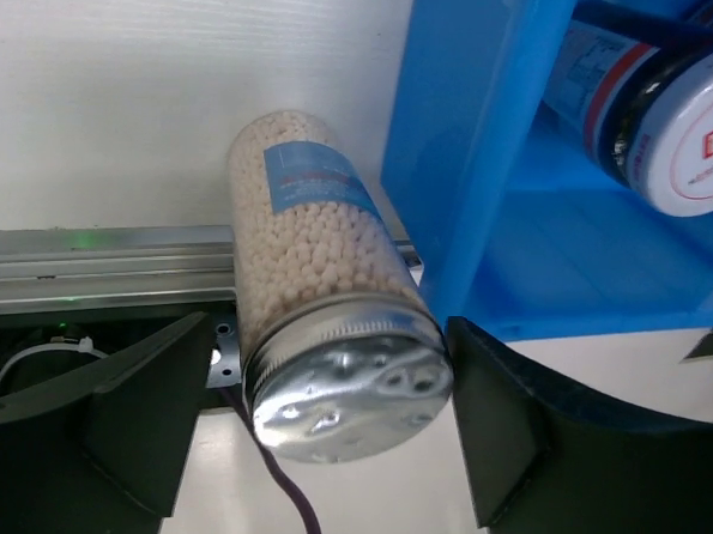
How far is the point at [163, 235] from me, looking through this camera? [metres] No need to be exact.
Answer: The distance between the lens and the point at [163, 235] is 0.25 metres.
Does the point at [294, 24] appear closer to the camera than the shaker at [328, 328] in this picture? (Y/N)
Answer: N
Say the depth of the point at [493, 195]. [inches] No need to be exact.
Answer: The distance between the lens and the point at [493, 195] is 6 inches.
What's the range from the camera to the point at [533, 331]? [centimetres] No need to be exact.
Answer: Relative to the camera, the point at [533, 331] sits at a depth of 19 centimetres.
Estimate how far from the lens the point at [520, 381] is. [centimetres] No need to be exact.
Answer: In camera coordinates, the point at [520, 381] has a depth of 9 centimetres.
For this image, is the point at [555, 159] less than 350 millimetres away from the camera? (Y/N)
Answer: Y
